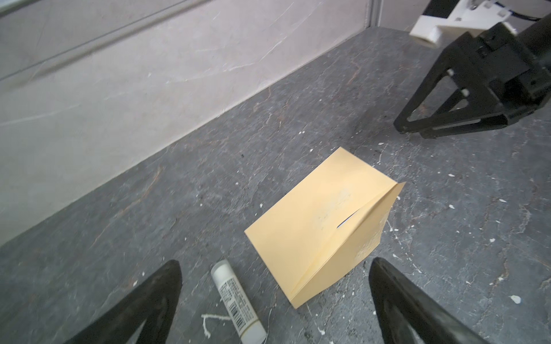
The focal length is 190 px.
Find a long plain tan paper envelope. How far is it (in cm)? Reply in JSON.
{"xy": [318, 232], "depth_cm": 27.3}
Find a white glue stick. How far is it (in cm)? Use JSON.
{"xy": [251, 332], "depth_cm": 20.5}
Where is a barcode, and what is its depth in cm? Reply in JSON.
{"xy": [234, 311], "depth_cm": 21.9}
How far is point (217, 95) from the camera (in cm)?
51.9
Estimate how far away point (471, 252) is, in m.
0.223
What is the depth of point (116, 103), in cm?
40.9
